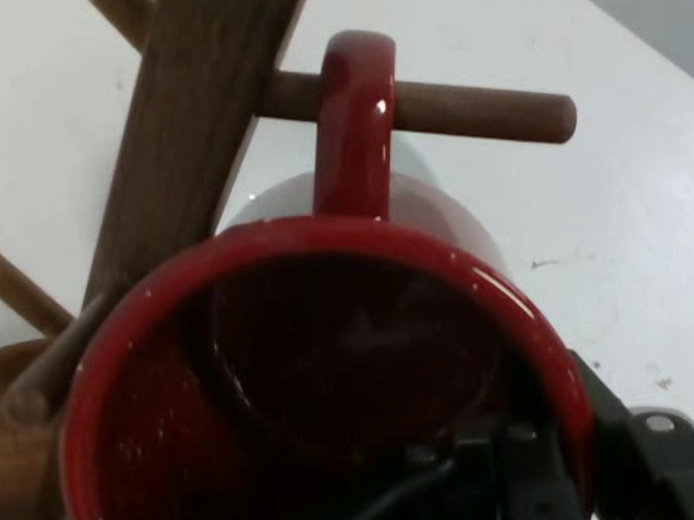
Operator: Judging from the image, how far is the spot at pixel (163, 91) from the spot at pixel (575, 91)? Answer in mm. Return JSON.
Robot: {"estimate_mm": 555}
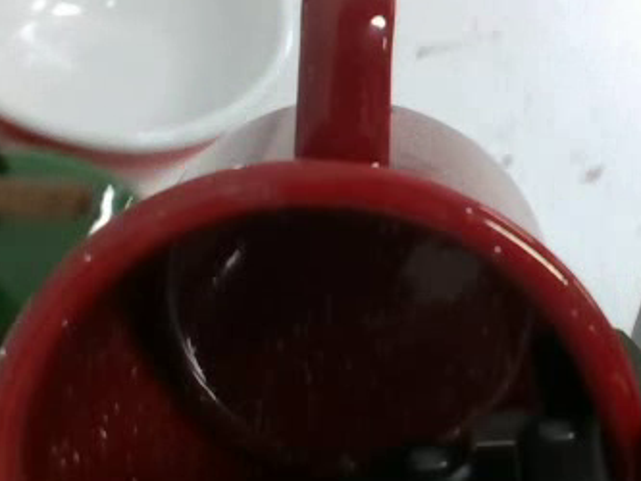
Operator: Judging from the image, how far is the spot at pixel (176, 464) from the spot at pixel (437, 456)? Answer in mm. Return JSON.
Robot: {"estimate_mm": 78}
